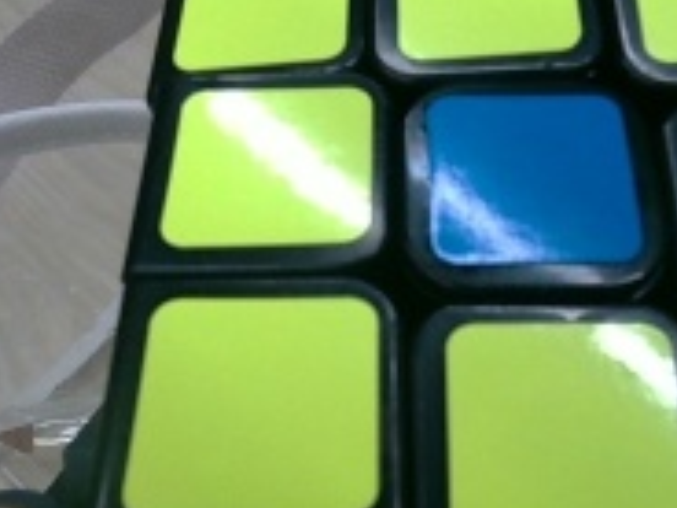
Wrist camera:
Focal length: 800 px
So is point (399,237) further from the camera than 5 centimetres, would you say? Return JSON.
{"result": true}
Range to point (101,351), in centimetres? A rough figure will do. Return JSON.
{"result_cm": 35}
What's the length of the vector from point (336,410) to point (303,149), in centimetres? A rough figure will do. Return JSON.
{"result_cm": 3}
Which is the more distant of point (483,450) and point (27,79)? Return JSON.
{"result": "point (27,79)"}
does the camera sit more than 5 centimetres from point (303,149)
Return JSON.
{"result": true}
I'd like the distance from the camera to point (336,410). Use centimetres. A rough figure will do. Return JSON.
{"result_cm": 6}
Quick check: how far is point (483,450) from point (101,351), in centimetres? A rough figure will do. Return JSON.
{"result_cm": 31}
